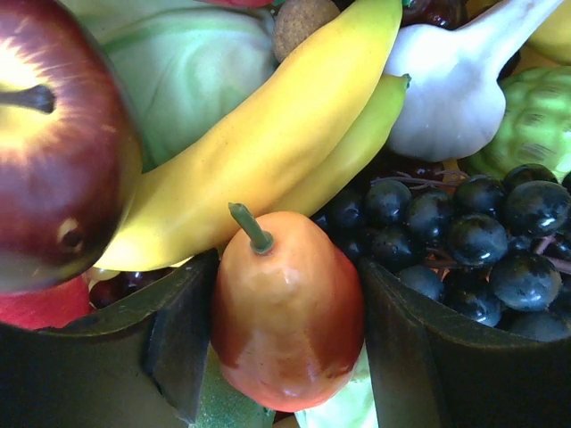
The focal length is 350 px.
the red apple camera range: 80 mm
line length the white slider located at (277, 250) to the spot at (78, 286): not in frame
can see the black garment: false
